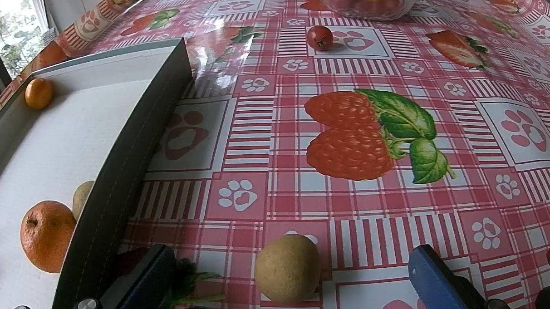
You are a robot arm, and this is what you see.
- Starting at the tan round fruit at [288, 264] and applying the offset to the larger orange at [54, 227] twice, on which side of the larger orange at [54, 227] do you land, left or right?
= left
- Should I tell a person facing the camera to turn to their left from the tan round fruit at [288, 264] to find the larger orange at [54, 227]?
= no
- In normalised coordinates running from -1 at the right edge to +1 at the left edge, is the white tray at [105, 90]'s horizontal coordinate negative or positive?
= positive
- After mirroring the image left-to-right, is the white tray at [105, 90] on the left or right side?
= right
